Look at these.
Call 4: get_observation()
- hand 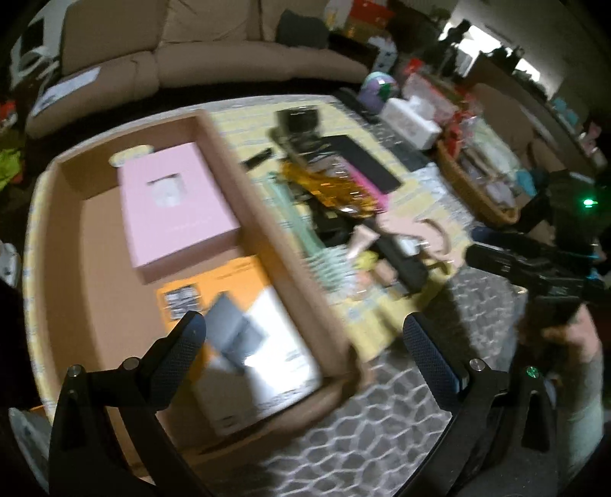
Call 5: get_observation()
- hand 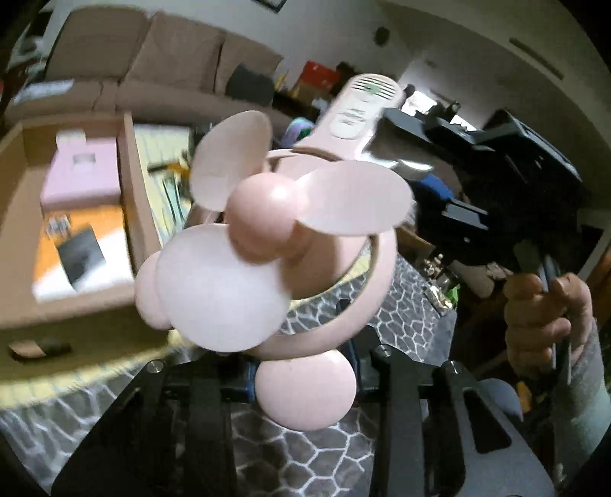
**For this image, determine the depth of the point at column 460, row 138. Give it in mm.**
The point at column 460, row 138 has a depth from the camera of 83 mm.

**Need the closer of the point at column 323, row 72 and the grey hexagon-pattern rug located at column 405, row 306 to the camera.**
In the depth comparison of the point at column 323, row 72 and the grey hexagon-pattern rug located at column 405, row 306, the closer one is the grey hexagon-pattern rug located at column 405, row 306.

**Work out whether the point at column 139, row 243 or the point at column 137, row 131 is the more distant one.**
Checking the point at column 139, row 243 against the point at column 137, row 131, the farther from the camera turns out to be the point at column 137, row 131.

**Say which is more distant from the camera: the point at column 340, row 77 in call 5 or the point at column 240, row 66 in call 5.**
When the point at column 340, row 77 in call 5 and the point at column 240, row 66 in call 5 are compared by camera distance, the farther is the point at column 340, row 77 in call 5.

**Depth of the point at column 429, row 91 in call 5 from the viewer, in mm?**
The z-distance from the camera to the point at column 429, row 91 in call 5 is 2744 mm.

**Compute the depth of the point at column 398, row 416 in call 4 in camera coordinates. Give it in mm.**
The z-distance from the camera to the point at column 398, row 416 in call 4 is 212 mm.

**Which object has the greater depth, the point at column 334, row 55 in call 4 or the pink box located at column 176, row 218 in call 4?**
Comparing how far the point at column 334, row 55 in call 4 and the pink box located at column 176, row 218 in call 4 are from the camera, the farther is the point at column 334, row 55 in call 4.

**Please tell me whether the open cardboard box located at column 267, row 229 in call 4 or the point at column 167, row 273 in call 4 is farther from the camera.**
Of the open cardboard box located at column 267, row 229 in call 4 and the point at column 167, row 273 in call 4, the one with the larger depth is the point at column 167, row 273 in call 4.

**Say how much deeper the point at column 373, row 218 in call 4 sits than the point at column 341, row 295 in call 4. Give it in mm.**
The point at column 373, row 218 in call 4 sits deeper in the scene than the point at column 341, row 295 in call 4, by 48 mm.

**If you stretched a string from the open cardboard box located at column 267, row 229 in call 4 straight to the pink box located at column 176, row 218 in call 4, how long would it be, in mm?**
The direct distance between the open cardboard box located at column 267, row 229 in call 4 and the pink box located at column 176, row 218 in call 4 works out to 112 mm.

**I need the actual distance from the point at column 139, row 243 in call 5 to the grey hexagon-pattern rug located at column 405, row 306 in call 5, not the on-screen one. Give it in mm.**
The actual distance between the point at column 139, row 243 in call 5 and the grey hexagon-pattern rug located at column 405, row 306 in call 5 is close to 427 mm.

